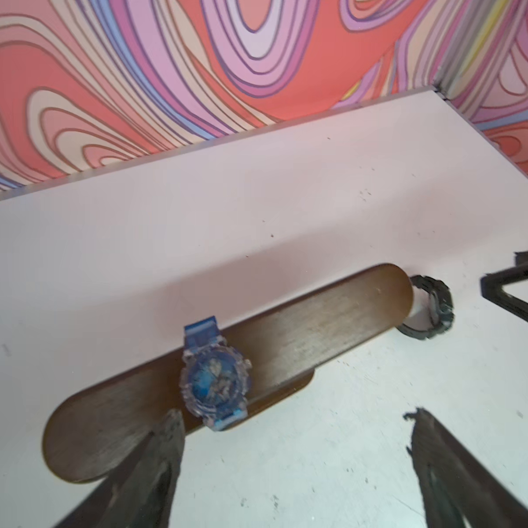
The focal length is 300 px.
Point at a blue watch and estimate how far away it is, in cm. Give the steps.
Pixel: (215, 376)
Edges: (181, 370), (248, 376)
Span in pixels = √((248 − 181)² + (376 − 370)²) = 67 px
True span ≈ 3.7 cm
Distance from the camera = focal length × true span ÷ span in pixels = 300 × 3.7 ÷ 67 = 16.6 cm
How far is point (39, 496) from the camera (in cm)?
26.1
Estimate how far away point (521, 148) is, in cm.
60.9
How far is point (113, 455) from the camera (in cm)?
15.9
